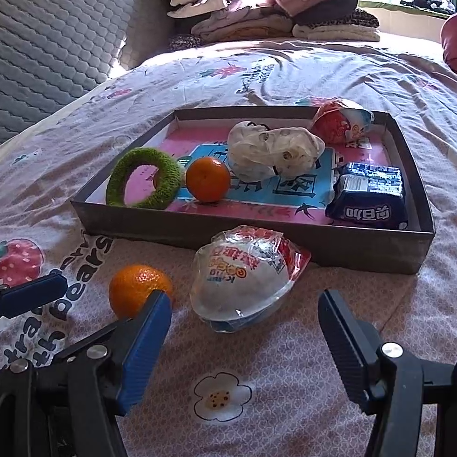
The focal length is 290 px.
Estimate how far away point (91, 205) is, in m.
0.22
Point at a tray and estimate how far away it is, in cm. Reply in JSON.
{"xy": [366, 253], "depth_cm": 17.2}
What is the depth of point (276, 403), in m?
0.12
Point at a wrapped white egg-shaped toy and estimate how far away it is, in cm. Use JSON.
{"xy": [238, 283], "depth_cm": 12.7}
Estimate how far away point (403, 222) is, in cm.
18.4
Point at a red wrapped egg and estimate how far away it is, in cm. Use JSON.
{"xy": [340, 123], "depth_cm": 27.7}
